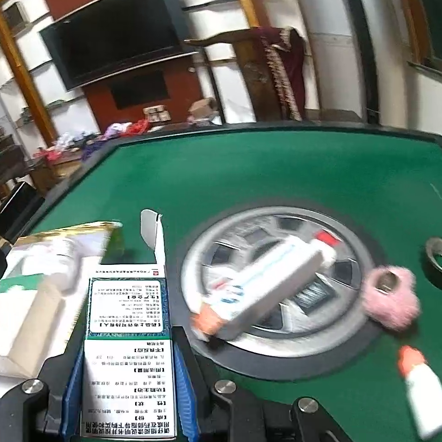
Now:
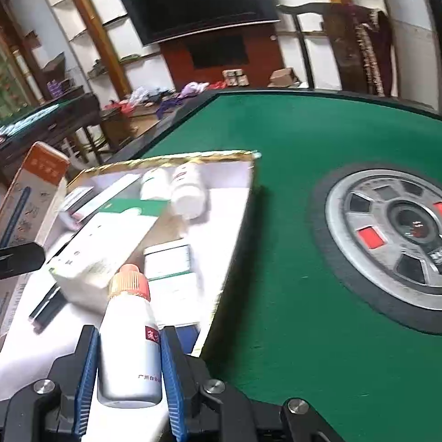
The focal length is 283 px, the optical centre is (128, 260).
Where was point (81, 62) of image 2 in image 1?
[9, 111]
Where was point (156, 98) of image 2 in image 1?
[81, 143]
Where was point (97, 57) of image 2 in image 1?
[24, 105]
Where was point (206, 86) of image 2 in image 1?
[128, 125]
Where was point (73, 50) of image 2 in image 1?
[1, 99]
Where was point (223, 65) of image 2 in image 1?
[144, 102]
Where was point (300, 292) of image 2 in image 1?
hidden
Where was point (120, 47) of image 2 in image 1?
[45, 94]
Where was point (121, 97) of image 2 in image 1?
[49, 144]
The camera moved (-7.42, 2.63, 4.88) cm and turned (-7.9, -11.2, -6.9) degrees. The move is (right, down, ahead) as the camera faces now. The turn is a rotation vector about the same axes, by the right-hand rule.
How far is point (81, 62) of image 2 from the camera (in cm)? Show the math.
Match in image 1: (9, 111)
Lens distortion: too large to triangulate
Depth: about 250.6 cm
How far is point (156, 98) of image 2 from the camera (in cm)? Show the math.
Match in image 1: (81, 143)
Lens distortion: too large to triangulate
Depth: about 227.9 cm
